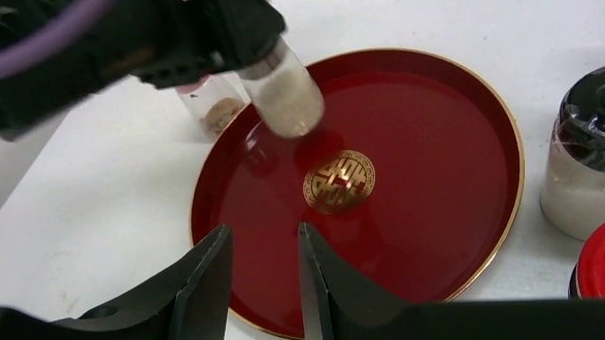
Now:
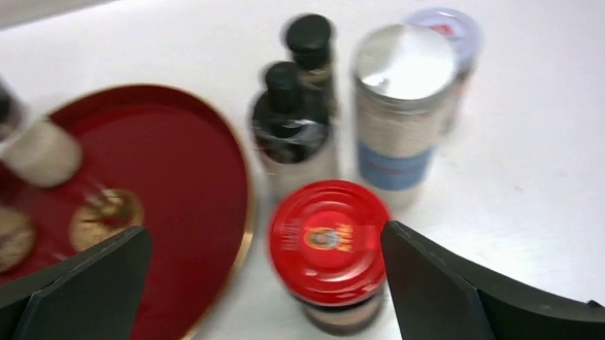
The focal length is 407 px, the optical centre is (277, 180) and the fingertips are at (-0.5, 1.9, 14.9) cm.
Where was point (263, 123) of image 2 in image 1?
[583, 110]
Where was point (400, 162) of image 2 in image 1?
out of view
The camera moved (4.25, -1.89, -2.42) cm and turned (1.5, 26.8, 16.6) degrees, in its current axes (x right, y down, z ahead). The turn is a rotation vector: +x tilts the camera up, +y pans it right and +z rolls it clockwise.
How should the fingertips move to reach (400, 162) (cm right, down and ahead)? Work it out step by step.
Same point in image 1: out of view, so can't triangulate
Estimated depth: about 27.5 cm
Right of the camera = (x - centre x) * depth / focal length = (400 - 277) * 27.5 / 407 = 8.3 cm
Down from the camera = (y - centre y) * depth / focal length = (162 - 180) * 27.5 / 407 = -1.2 cm
From the fingertips = (right, down, depth) - fingertips = (8.3, -1.2, 27.5) - (-0.5, 1.9, 14.9) = (8.8, -3.1, 12.6) cm
Between the fingers? no
